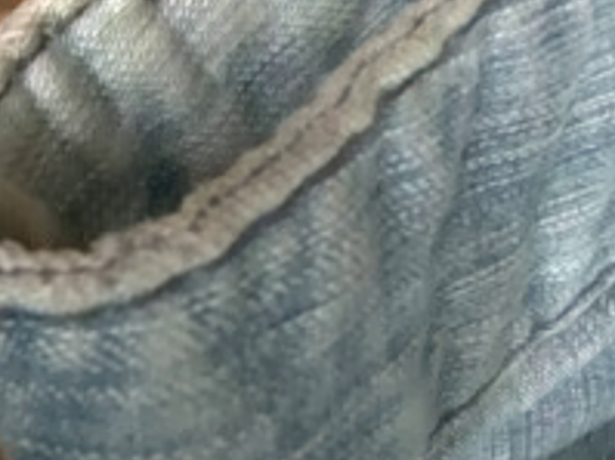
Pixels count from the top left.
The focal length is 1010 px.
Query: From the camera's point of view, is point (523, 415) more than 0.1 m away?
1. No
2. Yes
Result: 2
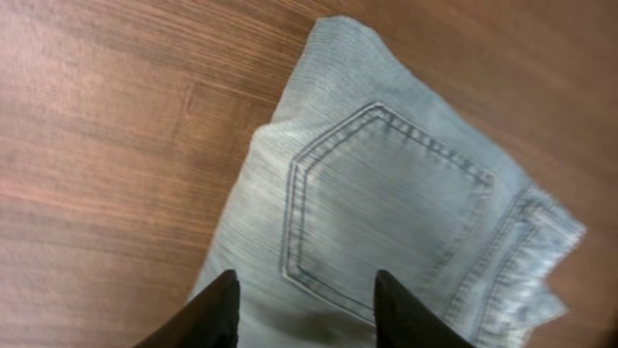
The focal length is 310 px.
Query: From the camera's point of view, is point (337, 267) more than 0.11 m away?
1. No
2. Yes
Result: 2
